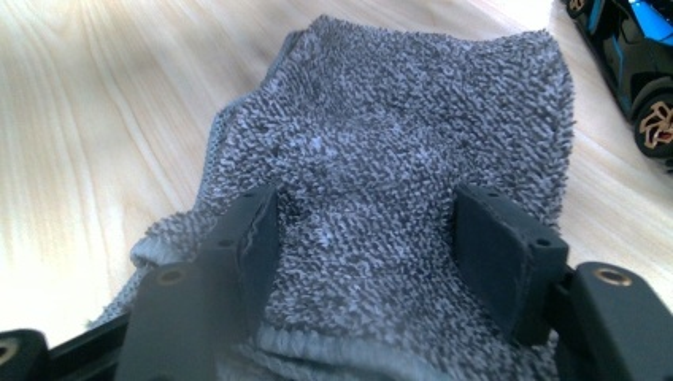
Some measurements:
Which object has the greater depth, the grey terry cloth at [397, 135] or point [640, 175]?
point [640, 175]

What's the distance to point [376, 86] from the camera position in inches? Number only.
4.3

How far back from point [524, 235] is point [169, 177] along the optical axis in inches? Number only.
2.8

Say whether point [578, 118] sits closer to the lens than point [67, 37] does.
Yes.

